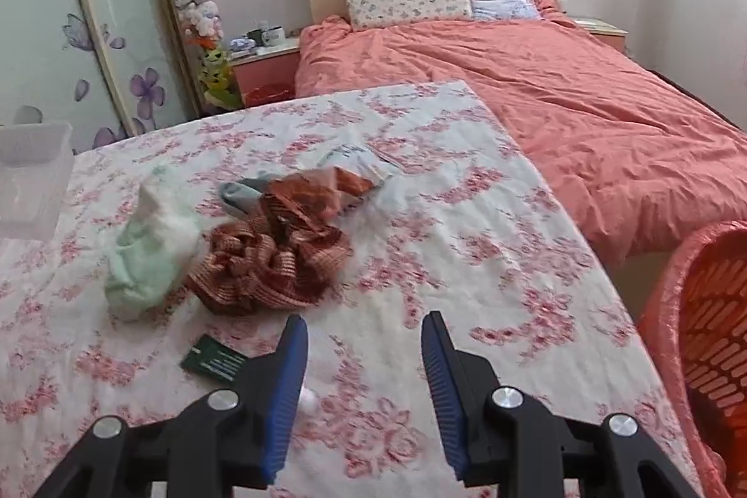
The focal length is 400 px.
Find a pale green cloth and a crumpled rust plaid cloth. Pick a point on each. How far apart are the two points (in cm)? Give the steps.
Pale green cloth: at (150, 249), depth ≈ 21.6 cm
Crumpled rust plaid cloth: at (271, 256), depth ≈ 21.0 cm
Gap in the image plane ≈ 8.1 cm
Depth gap = 21.6 - 21.0 = 0.6 cm
Straight-line distance = sqrt(gap in the image plane^2 + depth gap^2) = sqrt(8.1^2 + 0.6^2) = 8.1 cm
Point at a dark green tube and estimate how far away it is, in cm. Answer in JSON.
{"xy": [214, 365], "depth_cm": 18.7}
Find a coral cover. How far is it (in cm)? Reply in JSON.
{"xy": [593, 115], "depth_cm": 91.8}
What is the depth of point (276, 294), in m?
0.197
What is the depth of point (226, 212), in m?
0.271
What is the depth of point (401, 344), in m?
0.191
